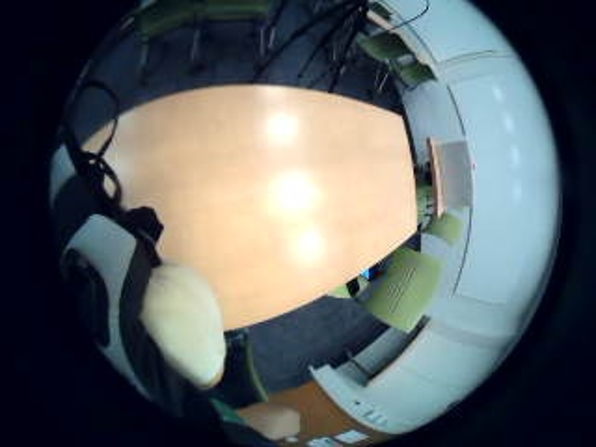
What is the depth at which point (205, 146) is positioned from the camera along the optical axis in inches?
6.94

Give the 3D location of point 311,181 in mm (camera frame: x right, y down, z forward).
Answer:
(18, -63, 261)

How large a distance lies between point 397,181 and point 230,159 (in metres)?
0.45

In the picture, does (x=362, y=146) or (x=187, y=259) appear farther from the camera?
(x=362, y=146)

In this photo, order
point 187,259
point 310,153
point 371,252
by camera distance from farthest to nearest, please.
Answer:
point 371,252 → point 310,153 → point 187,259

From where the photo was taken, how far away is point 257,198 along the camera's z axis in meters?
0.22

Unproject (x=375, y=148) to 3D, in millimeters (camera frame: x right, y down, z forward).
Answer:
(193, -178, 324)

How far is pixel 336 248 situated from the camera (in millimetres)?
299

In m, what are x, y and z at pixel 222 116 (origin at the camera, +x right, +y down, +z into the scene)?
(-0.132, -0.163, 0.180)

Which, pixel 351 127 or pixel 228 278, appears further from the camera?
pixel 351 127

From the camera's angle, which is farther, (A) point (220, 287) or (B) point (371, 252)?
(B) point (371, 252)

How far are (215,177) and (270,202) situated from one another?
97 millimetres

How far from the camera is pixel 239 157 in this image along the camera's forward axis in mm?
202

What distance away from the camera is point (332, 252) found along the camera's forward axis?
296 millimetres

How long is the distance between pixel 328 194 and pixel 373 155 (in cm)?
17.8

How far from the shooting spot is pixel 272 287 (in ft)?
0.81

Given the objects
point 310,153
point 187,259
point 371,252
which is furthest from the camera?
point 371,252

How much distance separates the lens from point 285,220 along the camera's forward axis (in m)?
0.24

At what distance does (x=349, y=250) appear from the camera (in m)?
0.32

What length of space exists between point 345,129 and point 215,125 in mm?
264

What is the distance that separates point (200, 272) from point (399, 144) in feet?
2.04

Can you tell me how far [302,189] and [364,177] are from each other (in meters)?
0.16

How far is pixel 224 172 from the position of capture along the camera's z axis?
194 millimetres
